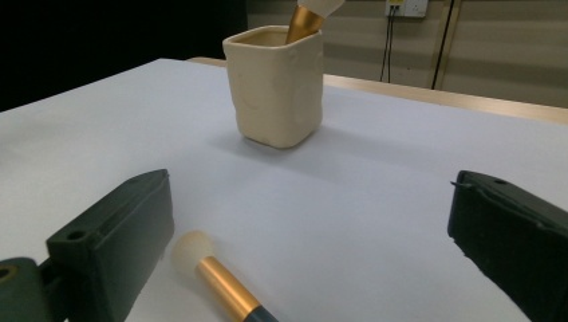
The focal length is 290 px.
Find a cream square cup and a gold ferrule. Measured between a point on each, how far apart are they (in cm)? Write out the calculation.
Cream square cup: pixel (275, 70), depth ≈ 25.7 cm
Gold ferrule: pixel (306, 23), depth ≈ 27.6 cm
Difference across the image ≈ 5.8 cm
Depth difference = 27.6 − 25.7 = 1.9 cm
Distance = √(difference across the image² + depth difference²) = √(5.8² + 1.9²) = 6.1 cm
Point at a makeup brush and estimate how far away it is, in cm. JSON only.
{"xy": [194, 259], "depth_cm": 18.1}
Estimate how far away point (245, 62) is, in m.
0.27
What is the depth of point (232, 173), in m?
0.29
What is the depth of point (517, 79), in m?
1.19
